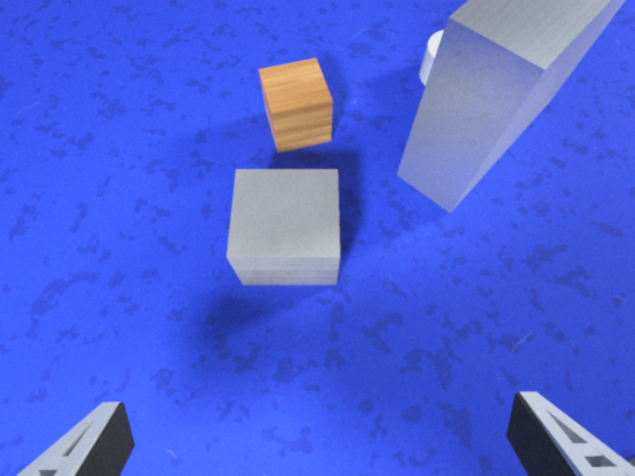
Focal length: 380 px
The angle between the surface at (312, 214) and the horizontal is 0°.
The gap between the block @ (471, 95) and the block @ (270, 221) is 4.0 cm.
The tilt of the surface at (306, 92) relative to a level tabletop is 0°.
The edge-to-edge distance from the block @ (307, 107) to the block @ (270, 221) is 3.6 cm.
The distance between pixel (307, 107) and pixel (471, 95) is 7.9 cm.
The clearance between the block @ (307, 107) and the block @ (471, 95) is 4.2 cm.
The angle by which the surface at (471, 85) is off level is 90°.
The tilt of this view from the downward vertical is 25°.
